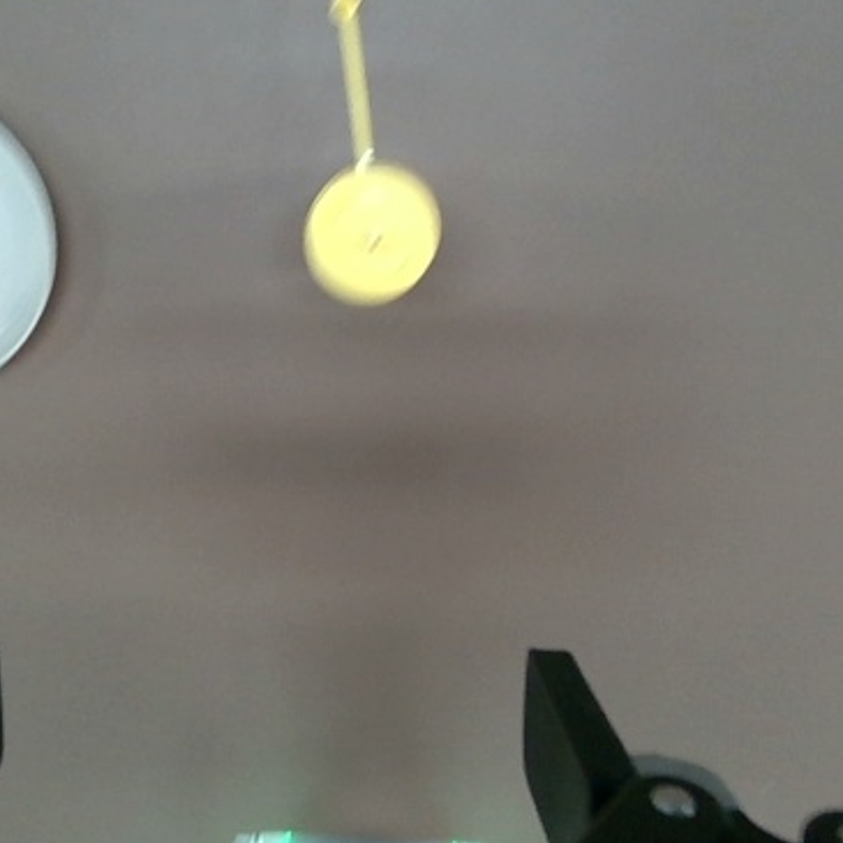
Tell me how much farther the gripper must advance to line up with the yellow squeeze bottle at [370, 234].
26.4 cm or so.
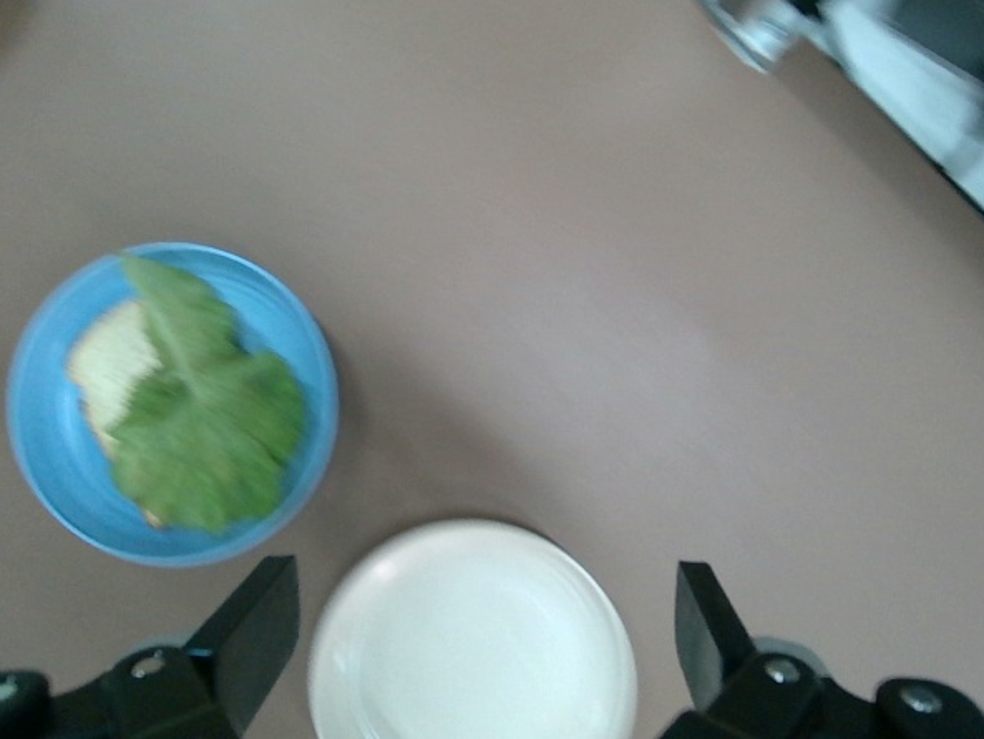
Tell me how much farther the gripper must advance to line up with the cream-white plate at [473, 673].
23.2 cm or so.
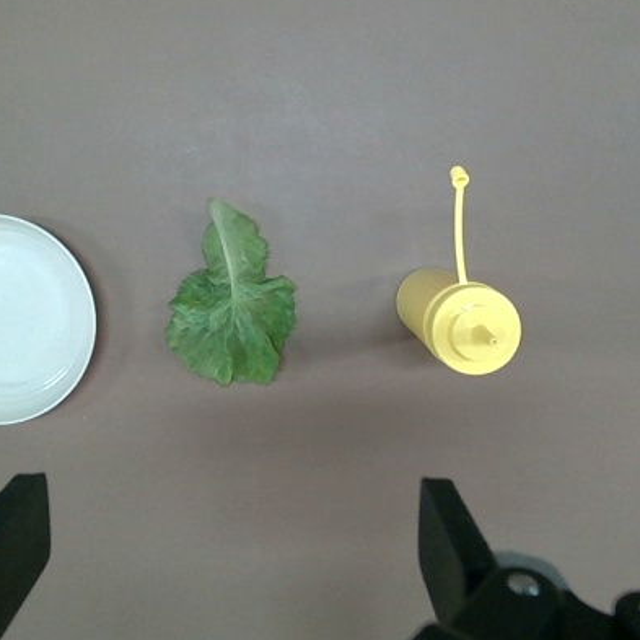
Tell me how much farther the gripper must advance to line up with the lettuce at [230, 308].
41.6 cm or so.
